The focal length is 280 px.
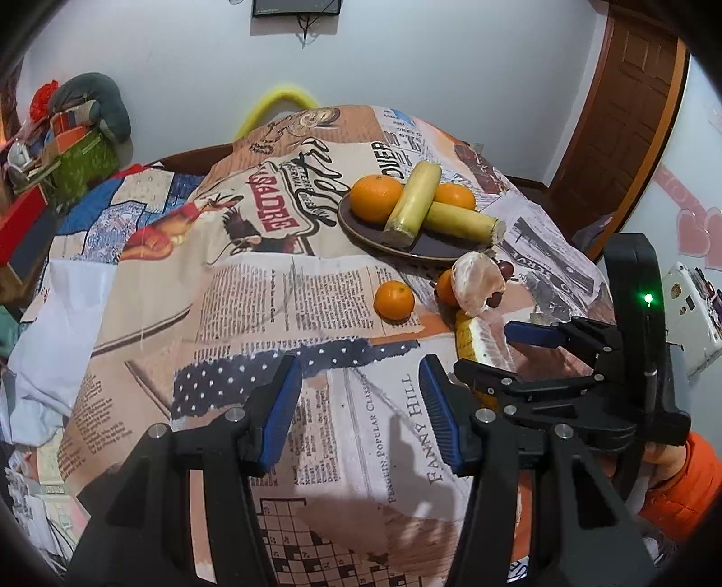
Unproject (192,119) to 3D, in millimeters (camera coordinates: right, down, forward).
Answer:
(-875, -888, 1031)

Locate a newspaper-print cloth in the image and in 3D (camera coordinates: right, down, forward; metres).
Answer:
[271, 316], at (-0.071, 0.020, 0.210)

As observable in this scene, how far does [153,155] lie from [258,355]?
1.625 meters

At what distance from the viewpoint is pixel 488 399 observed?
15.8 cm

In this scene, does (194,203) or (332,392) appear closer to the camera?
(332,392)

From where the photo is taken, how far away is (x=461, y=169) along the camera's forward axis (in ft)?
1.701

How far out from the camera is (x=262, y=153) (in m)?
0.510

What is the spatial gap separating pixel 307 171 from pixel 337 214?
0.132 meters

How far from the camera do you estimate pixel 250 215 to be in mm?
297

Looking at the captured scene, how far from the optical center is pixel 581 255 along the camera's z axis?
0.395m

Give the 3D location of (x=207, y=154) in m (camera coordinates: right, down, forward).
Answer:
(-0.488, -0.432, 0.702)

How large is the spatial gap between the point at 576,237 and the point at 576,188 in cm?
50.2

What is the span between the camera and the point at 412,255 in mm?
260

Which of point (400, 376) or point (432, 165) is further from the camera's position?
point (432, 165)

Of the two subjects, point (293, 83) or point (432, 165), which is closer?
point (432, 165)

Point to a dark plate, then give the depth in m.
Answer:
[433,249], 0.303 m

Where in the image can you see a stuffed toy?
(96, 89)

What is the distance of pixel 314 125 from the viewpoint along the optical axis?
20.53 inches

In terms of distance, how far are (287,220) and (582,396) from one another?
31.4 cm

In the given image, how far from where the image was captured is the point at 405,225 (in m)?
0.264

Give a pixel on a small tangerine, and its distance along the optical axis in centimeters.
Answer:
[394, 300], 22.3 centimeters

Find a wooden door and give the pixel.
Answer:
[618, 136]
